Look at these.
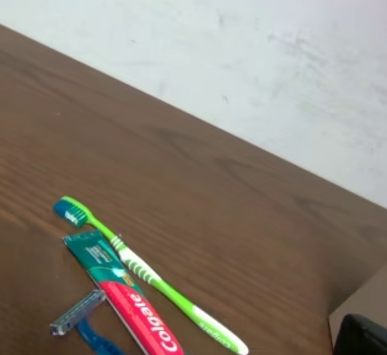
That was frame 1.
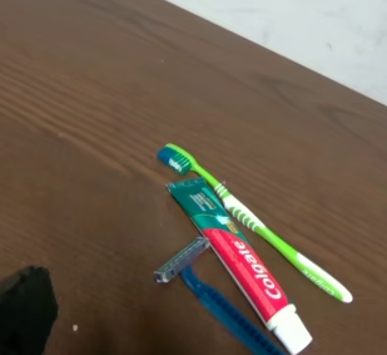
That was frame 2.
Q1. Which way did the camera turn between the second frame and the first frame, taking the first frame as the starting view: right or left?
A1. Left.

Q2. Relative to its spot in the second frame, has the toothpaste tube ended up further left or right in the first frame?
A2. Left.

